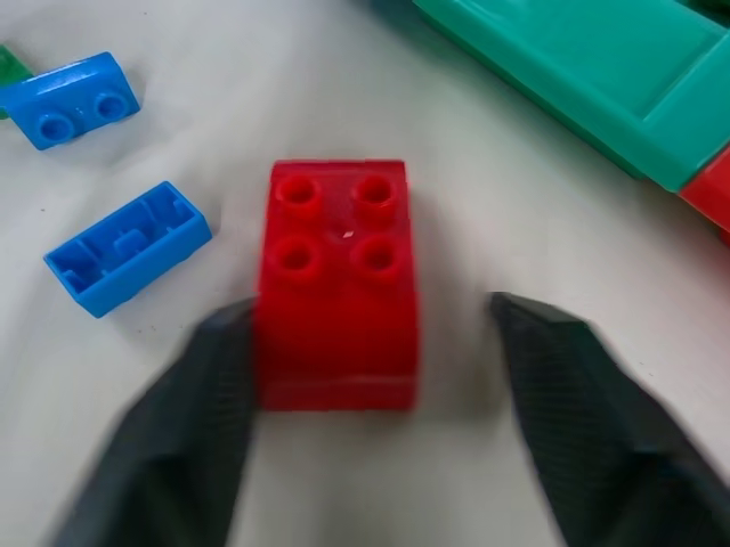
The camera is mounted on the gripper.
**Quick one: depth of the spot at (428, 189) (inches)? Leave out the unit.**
4.8

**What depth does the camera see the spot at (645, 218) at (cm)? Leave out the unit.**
11.7

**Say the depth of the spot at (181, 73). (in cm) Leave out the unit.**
15.2

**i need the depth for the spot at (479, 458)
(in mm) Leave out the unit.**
89

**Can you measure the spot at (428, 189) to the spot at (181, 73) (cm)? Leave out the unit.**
9.5

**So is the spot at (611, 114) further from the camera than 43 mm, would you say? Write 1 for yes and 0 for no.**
1

